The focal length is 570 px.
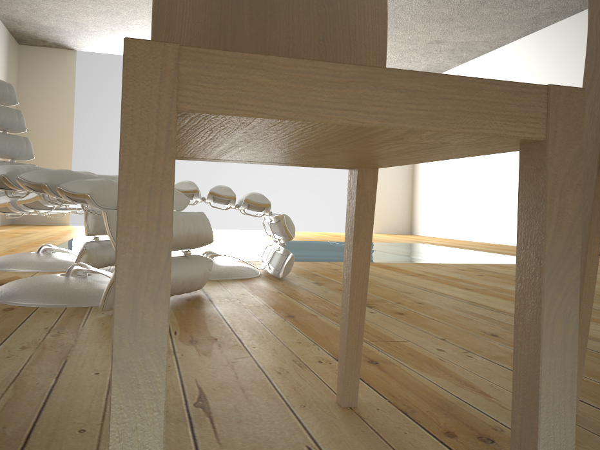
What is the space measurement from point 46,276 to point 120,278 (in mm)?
1718

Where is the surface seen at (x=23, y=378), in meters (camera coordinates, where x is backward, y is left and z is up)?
(-1.03, 0.50, -0.27)

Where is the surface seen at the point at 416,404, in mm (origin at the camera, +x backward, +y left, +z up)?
(-971, -194, -300)

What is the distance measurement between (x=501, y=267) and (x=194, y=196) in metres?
2.18

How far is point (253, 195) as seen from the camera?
2.57m

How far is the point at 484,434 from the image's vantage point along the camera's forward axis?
85cm

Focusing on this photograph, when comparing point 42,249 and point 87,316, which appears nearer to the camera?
point 87,316

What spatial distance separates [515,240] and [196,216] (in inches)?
219

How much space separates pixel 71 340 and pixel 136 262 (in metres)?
1.03

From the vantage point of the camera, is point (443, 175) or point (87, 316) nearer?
point (87, 316)

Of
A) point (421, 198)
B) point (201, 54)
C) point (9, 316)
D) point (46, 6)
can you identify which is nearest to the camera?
point (201, 54)

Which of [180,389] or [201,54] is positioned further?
[180,389]

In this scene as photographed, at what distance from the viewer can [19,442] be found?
0.76 meters

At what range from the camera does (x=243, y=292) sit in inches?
86.1

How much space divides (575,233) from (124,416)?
41 cm

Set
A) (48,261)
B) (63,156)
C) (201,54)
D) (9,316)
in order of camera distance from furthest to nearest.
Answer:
1. (63,156)
2. (48,261)
3. (9,316)
4. (201,54)

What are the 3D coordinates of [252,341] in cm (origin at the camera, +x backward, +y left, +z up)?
(-138, 11, -28)

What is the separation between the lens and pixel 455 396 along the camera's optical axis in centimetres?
102

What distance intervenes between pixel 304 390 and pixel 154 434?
2.06ft

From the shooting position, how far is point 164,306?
1.38ft

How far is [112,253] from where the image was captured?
269 centimetres

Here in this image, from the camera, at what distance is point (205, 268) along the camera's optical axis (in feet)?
6.69

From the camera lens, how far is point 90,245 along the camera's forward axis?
2541 mm
